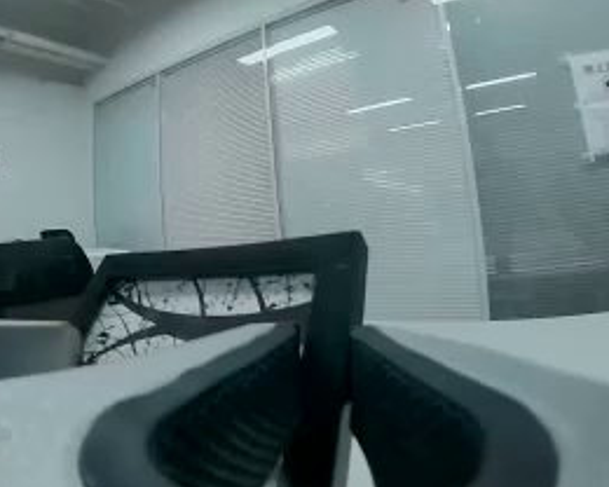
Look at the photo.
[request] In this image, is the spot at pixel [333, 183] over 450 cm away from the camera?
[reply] no
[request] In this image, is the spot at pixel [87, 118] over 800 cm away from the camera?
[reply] no
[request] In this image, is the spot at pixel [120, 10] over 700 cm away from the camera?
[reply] no
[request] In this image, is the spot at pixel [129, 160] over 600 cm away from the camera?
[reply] no
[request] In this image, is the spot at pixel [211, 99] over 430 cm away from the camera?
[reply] no
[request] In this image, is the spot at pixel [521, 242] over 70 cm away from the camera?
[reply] yes
